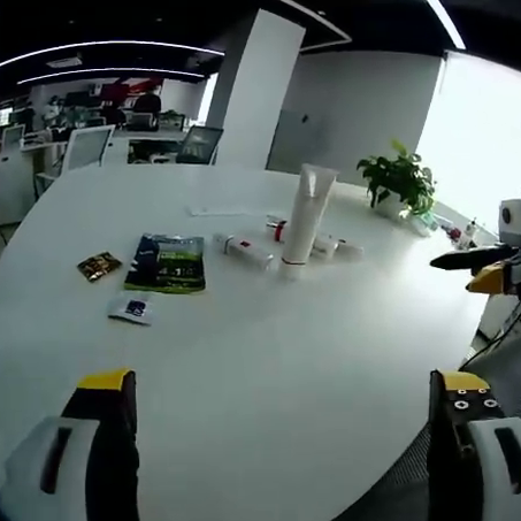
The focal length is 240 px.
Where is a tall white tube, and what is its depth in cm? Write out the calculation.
Position in the image: (305, 213)
Edges: (294, 265), (320, 167)
Apparent span = sqrt((320 - 294)^2 + (265 - 167)^2) = 101 px
Physical span: about 15.5 cm
Distance from the camera = focal length * physical span / apparent span = 240 * 15.5 / 101 = 36.8 cm
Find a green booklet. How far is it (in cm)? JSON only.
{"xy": [166, 263], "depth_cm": 34.5}
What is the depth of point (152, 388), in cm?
18.3
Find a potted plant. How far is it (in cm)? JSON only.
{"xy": [398, 181], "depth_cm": 94.3}
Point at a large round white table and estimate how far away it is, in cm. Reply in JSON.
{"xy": [258, 367], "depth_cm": 24.3}
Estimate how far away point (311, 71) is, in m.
2.940
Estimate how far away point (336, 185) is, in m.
1.374
